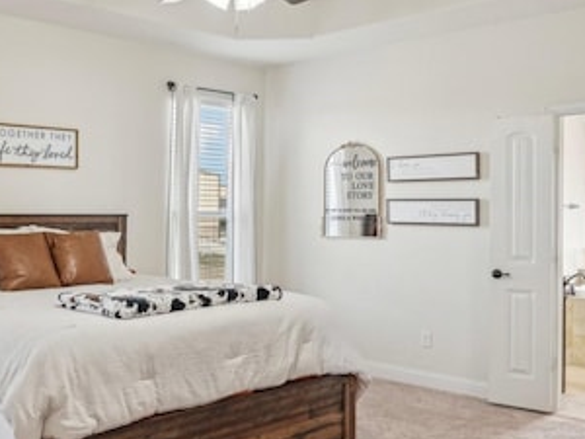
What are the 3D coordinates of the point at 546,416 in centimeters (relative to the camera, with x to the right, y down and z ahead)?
(159, 126, 473)

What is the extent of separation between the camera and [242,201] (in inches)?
236

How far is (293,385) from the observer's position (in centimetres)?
337

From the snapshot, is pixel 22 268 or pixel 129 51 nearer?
pixel 22 268

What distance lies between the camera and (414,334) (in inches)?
215

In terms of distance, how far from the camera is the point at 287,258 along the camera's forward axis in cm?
620

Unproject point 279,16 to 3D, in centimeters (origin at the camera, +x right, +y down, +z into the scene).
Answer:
(-11, -154, 526)

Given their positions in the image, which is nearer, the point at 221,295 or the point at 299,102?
the point at 221,295

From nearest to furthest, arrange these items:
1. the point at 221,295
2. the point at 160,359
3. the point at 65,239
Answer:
the point at 160,359
the point at 221,295
the point at 65,239

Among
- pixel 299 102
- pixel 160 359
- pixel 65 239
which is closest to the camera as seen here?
pixel 160 359

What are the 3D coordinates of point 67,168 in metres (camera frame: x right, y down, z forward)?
(-1.61, -0.37, 4.74)

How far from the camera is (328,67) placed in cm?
592

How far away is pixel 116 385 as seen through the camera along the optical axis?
253 centimetres

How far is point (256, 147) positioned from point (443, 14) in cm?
204

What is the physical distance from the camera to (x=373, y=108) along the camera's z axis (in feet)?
18.6

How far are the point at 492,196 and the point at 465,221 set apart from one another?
0.28 meters

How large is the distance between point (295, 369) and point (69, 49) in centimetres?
288

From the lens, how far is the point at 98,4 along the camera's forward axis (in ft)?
14.2

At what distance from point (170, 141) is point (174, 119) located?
0.18 m

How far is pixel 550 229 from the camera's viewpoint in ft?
15.8

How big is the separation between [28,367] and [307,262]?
3.88 meters

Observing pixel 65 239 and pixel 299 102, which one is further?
pixel 299 102

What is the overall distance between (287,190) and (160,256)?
1403mm
